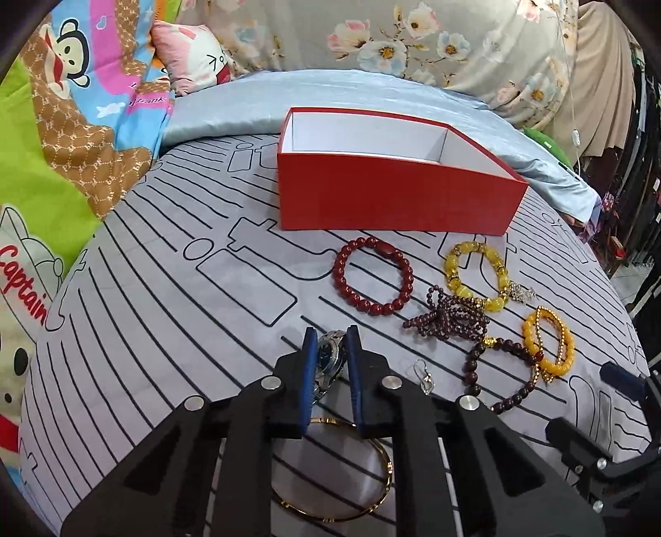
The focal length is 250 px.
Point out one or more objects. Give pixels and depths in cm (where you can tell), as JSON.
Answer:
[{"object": "cartoon blanket", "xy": [62, 124]}, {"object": "silver watch", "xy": [331, 357], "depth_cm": 12.0}, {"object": "open red box", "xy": [393, 198], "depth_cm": 18.6}, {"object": "silver earring", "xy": [424, 374], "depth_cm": 12.9}, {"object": "gold bangle", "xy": [372, 492]}]

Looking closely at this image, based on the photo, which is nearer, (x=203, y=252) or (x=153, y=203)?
(x=203, y=252)

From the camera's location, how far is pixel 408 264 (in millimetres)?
180

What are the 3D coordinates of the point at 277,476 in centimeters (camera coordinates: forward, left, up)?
(8.7, 2.5, -9.7)

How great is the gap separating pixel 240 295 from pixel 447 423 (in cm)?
13.6

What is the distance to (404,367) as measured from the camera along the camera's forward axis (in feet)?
0.433

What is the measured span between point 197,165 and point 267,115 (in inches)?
5.74

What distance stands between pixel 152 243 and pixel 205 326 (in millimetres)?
105

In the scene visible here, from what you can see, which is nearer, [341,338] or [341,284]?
[341,338]

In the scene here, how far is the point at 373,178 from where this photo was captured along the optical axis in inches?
6.76

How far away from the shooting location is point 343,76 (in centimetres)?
82.2

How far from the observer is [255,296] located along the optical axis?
6.14 inches

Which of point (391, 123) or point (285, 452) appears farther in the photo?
point (391, 123)

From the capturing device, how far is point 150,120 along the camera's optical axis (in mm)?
316

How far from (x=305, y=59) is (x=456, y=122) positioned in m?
0.774

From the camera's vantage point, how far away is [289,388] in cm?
7.5

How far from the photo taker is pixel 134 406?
0.095 metres

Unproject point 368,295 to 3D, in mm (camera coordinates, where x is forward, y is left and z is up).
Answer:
(165, -25, -18)
